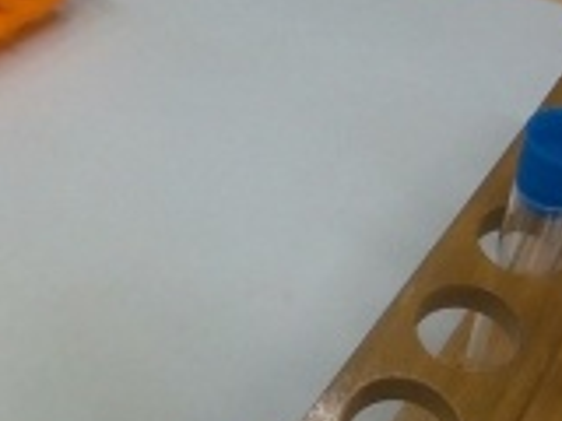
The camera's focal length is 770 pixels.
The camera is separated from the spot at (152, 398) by 0.255 m.
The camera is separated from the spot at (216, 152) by 0.339 m.
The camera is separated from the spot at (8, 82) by 0.380 m.
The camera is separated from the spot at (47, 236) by 0.307 m.
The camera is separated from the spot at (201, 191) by 0.322 m.
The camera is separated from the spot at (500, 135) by 0.342 m.
